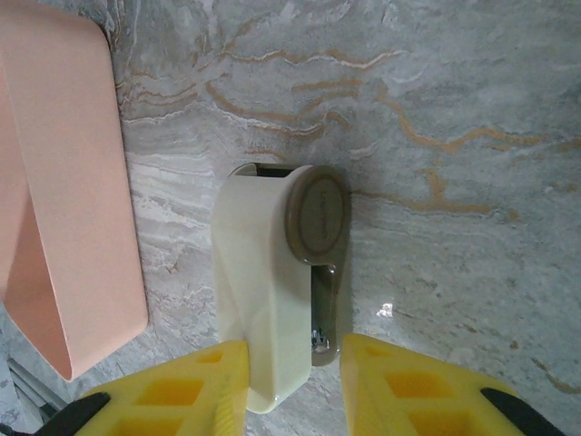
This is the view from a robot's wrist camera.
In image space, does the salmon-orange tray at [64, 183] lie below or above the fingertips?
above
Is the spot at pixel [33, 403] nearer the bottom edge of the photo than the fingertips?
yes
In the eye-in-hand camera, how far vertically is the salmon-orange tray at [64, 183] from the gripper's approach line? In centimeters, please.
2.2 cm up
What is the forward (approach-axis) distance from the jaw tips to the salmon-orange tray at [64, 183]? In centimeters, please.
7.3 cm
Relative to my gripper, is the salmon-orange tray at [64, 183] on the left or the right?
left
